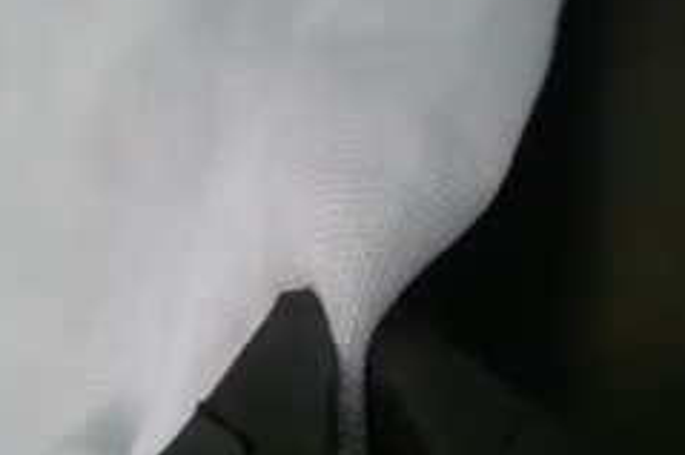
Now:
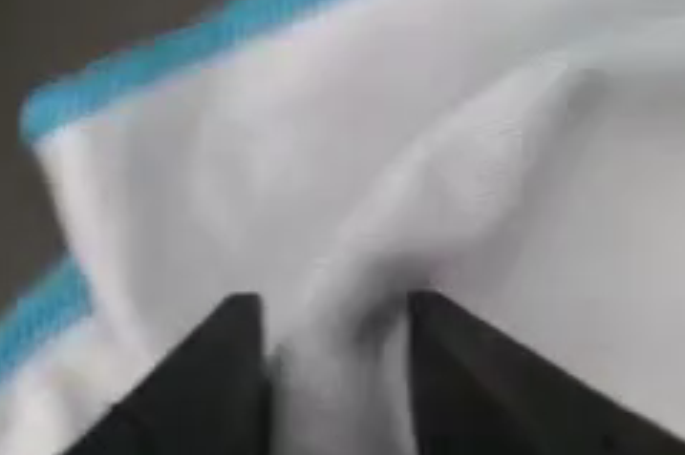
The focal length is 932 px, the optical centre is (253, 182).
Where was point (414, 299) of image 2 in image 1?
on the gripper
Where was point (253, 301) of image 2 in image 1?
on the gripper
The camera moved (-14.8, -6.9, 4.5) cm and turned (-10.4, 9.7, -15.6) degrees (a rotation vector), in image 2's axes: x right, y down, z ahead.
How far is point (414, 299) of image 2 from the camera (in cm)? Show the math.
Match in image 1: it moves with the camera, so can't triangulate
Estimated depth ~ 10.4 cm
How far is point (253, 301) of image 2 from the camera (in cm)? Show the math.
Match in image 1: it moves with the camera, so can't triangulate
Estimated depth ~ 10.4 cm
